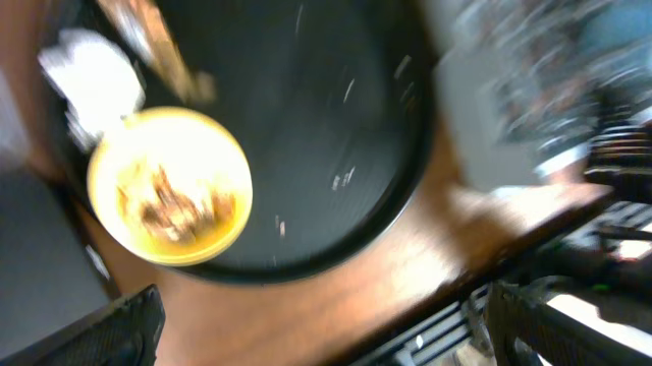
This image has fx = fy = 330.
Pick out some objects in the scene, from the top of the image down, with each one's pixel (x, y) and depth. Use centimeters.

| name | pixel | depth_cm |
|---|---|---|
| white crumpled tissue | [99, 82] | 27.1 |
| black round tray | [328, 104] | 34.9 |
| yellow bowl | [189, 141] | 29.2 |

